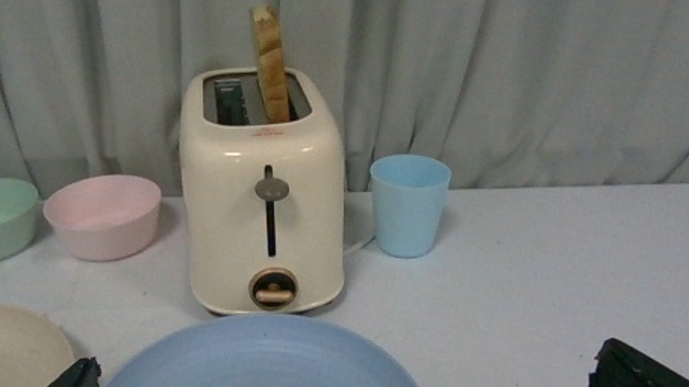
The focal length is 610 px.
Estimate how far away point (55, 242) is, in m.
0.65
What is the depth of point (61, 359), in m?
0.46
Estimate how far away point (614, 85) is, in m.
0.65
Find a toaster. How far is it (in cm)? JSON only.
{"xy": [262, 180], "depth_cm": 44.3}
